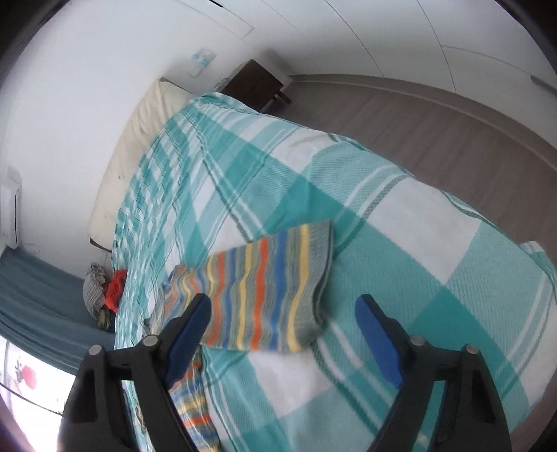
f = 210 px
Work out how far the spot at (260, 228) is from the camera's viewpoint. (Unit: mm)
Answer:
The spot at (260, 228) is at a depth of 246mm.
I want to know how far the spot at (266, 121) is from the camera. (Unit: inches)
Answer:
The spot at (266, 121) has a depth from the camera of 14.0in.
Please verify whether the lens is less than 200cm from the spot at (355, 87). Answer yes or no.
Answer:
yes
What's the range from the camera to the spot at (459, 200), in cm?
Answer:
The estimated depth of the spot at (459, 200) from the camera is 12.0cm.
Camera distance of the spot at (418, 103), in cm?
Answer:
In this image, the depth of the spot at (418, 103) is roughly 66.0cm.
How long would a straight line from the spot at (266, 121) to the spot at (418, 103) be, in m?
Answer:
The actual distance between the spot at (266, 121) and the spot at (418, 103) is close to 0.804m.
